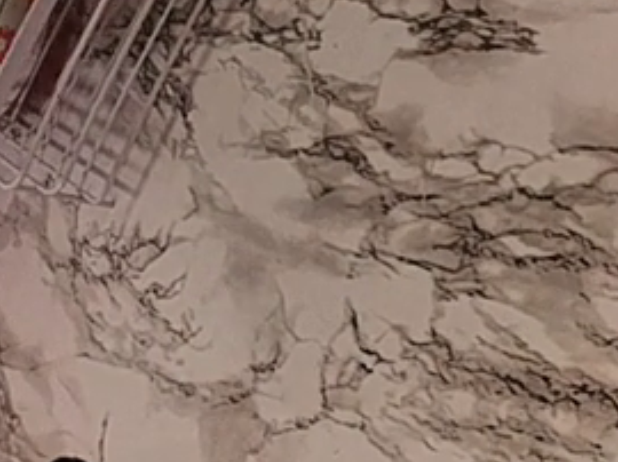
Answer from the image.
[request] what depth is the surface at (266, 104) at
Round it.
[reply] About 40 centimeters.
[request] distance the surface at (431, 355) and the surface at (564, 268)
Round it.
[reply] Roughly 6 centimeters.
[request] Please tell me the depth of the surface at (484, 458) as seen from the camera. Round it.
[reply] Close to 28 centimeters.
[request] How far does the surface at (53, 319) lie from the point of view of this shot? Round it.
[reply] Estimated at 46 centimeters.
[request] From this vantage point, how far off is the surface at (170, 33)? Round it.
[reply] Maybe 47 centimeters.
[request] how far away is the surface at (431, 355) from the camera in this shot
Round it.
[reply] That's 30 centimeters.
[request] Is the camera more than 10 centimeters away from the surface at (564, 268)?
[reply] Yep
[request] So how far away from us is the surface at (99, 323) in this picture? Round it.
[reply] The camera is 43 centimeters from the surface at (99, 323).
